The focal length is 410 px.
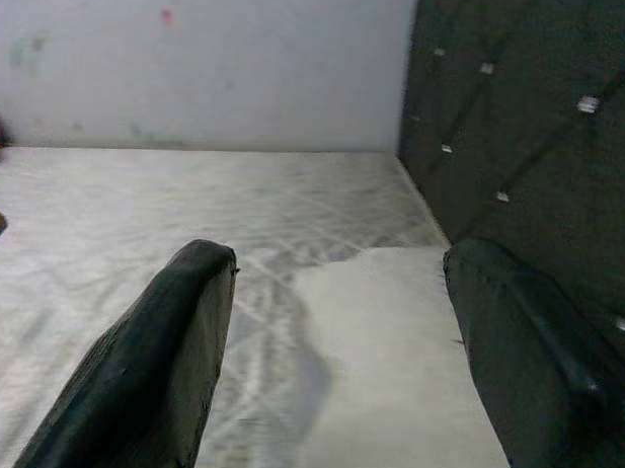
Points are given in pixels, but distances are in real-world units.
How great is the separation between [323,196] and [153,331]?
94.3cm

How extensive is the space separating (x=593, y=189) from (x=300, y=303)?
14.21 inches

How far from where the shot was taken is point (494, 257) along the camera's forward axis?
0.086 metres

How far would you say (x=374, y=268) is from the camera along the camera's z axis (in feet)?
1.739

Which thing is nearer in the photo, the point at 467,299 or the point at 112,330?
the point at 112,330

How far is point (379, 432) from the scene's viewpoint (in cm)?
33.6

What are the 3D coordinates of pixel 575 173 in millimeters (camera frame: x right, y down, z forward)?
(300, -69, 466)

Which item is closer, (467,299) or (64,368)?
(467,299)

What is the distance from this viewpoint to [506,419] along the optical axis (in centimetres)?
7.6

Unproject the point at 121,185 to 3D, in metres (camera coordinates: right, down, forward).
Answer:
(-0.478, -0.121, 1.028)

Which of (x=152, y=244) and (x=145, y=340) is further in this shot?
(x=152, y=244)

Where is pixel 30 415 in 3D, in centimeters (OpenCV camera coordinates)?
(-33.3, 21.5, 49.2)

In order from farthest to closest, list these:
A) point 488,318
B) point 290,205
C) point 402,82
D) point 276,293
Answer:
point 402,82 > point 290,205 > point 276,293 > point 488,318

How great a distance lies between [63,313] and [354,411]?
507mm

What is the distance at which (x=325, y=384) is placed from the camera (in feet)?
1.322

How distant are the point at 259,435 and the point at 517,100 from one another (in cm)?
56.3

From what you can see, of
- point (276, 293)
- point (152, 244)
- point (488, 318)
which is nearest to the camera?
point (488, 318)

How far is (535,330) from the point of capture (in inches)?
2.62

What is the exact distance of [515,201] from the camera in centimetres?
59.2

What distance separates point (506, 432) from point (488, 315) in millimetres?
21

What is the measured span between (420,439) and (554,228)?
328 millimetres

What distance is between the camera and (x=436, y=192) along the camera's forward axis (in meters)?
0.898

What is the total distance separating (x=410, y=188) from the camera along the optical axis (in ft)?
3.404
